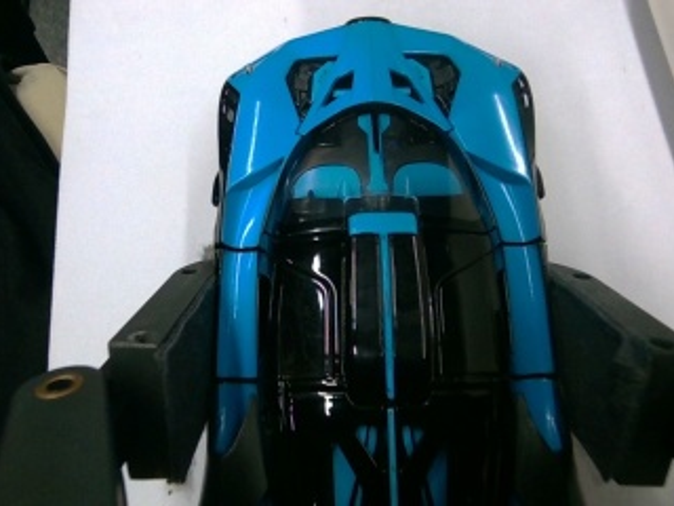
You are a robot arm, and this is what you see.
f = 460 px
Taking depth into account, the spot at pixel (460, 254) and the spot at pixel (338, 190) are 2 cm apart.
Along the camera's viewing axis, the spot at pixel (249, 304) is 7 cm out.
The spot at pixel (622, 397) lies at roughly 6 cm from the camera.
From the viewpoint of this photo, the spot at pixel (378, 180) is 8 cm away.
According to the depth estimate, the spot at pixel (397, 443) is 7 cm from the camera.
